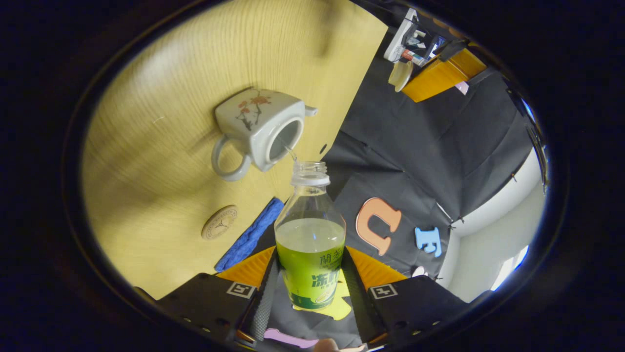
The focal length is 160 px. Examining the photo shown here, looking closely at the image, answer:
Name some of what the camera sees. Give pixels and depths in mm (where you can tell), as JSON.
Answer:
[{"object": "teapot", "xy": [256, 134], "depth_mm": 82}, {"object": "water bottle", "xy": [310, 245]}]

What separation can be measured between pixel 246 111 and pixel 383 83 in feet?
3.576

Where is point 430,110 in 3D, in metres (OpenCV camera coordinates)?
(0.832, -0.560, 0.785)

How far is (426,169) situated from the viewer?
85.1 cm

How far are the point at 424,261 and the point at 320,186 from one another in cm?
125.2

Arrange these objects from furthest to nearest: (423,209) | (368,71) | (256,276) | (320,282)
(423,209) → (368,71) → (320,282) → (256,276)

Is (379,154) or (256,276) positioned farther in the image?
(379,154)

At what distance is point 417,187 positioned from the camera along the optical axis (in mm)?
902

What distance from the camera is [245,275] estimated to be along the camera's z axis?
0.252 feet

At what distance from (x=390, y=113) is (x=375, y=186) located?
0.562 metres

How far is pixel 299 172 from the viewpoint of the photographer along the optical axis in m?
0.112

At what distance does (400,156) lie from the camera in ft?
2.811

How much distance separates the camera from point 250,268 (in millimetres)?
87

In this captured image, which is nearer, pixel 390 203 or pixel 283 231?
pixel 283 231

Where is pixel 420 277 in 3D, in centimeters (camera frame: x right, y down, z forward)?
(6.4, 6.7, 6.0)

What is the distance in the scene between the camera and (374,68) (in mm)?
703

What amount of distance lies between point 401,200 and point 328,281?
968 millimetres

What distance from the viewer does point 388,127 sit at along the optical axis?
2.815ft
